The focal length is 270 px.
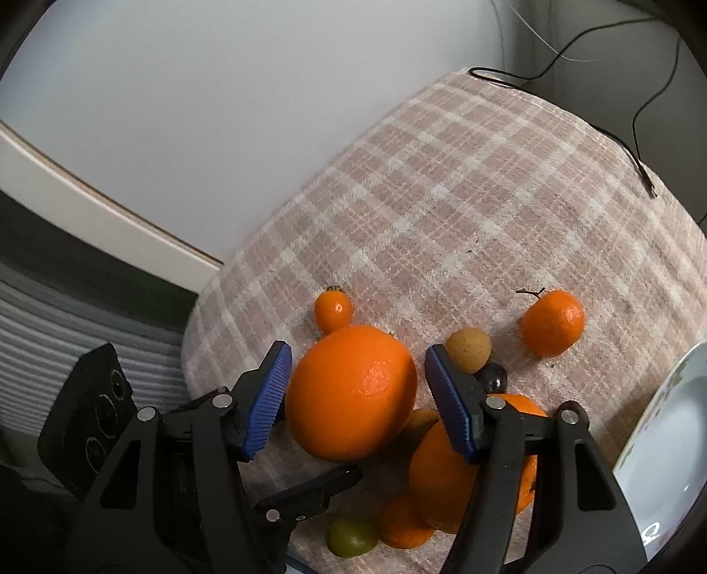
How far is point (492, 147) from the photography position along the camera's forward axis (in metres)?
0.184

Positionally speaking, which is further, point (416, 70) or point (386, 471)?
point (416, 70)

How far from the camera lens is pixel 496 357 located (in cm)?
14.6

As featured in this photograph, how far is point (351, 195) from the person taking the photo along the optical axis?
0.706ft

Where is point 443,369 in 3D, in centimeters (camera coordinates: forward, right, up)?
(9.5, 3.4, -3.4)

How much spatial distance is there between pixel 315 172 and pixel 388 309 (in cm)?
15.3

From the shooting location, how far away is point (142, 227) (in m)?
0.180

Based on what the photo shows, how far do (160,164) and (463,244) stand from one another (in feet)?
0.770

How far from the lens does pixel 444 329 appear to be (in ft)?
0.525

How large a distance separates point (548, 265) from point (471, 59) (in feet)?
1.010

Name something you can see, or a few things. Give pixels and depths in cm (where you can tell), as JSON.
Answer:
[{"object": "green grape", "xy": [351, 536]}, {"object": "kumquat", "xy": [334, 309], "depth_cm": 17.0}, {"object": "dark berry", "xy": [493, 377], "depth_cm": 12.8}, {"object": "stemmed mandarin", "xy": [552, 322], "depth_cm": 11.3}, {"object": "small orange fruit", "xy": [402, 525]}, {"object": "large orange", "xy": [348, 392], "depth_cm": 10.8}]

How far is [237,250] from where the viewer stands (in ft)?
0.839

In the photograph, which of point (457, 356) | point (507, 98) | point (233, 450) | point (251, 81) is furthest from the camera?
point (507, 98)

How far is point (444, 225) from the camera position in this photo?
0.180m

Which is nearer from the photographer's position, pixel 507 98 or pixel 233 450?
pixel 233 450

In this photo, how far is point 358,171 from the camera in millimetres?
221

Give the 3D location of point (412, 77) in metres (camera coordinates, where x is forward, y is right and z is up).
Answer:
(0.235, 0.064, 0.222)

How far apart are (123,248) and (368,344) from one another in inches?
8.77
